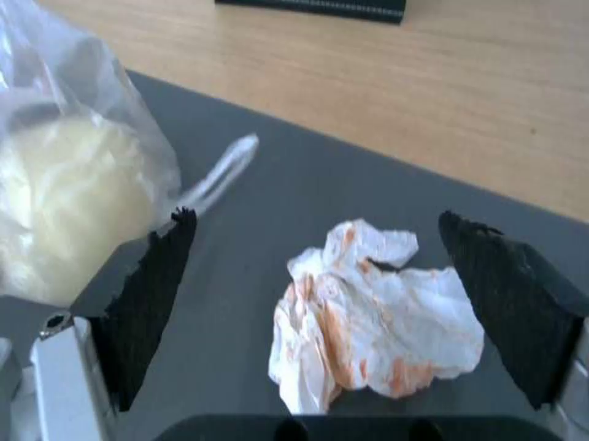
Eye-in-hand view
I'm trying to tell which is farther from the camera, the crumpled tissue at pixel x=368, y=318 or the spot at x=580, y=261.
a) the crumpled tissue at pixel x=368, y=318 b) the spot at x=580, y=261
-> b
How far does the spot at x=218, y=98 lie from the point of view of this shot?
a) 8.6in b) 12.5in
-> a
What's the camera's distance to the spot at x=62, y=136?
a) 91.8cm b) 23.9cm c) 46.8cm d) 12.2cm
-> d
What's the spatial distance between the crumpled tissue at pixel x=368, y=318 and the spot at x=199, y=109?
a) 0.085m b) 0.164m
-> b
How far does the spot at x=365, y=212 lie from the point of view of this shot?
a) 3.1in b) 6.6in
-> b
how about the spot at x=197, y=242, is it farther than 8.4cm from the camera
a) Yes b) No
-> a
